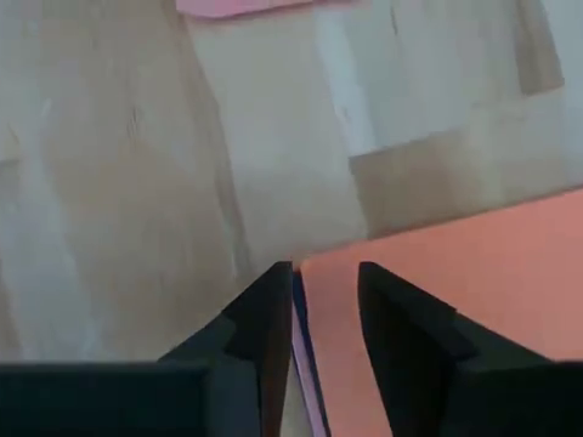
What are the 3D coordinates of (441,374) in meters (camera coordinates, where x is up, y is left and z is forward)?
(-0.024, -0.023, 0.060)

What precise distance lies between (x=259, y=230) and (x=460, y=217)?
0.229 feet

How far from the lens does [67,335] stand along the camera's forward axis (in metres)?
0.11

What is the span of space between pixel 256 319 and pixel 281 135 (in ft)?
0.23

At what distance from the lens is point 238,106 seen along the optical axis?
12.2cm

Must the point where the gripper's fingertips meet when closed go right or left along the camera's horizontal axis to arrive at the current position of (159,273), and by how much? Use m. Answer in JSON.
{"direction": "left", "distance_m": 0.050}

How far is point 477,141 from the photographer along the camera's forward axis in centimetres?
13.7

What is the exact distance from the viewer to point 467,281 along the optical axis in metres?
0.14

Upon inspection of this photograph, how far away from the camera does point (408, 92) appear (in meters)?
0.13

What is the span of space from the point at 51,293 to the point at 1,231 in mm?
22

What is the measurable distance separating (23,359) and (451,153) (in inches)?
5.81

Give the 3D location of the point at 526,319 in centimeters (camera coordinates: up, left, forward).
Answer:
(-3.6, -8.4, 13.9)

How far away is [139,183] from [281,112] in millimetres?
49

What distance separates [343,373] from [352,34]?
0.364 ft

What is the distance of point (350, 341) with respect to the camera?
128 mm

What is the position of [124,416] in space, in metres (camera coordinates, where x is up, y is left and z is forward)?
(-0.017, 0.015, 0.034)

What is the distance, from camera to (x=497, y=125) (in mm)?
138

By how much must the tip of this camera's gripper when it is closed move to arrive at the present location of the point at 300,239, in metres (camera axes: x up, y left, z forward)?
(0.012, 0.007, 0.016)

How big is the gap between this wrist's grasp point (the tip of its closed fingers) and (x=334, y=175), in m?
0.04

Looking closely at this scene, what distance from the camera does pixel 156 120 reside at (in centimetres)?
11.8

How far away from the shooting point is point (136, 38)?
117 millimetres

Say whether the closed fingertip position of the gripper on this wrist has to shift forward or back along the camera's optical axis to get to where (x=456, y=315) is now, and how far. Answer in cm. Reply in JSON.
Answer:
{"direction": "back", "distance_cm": 3.5}
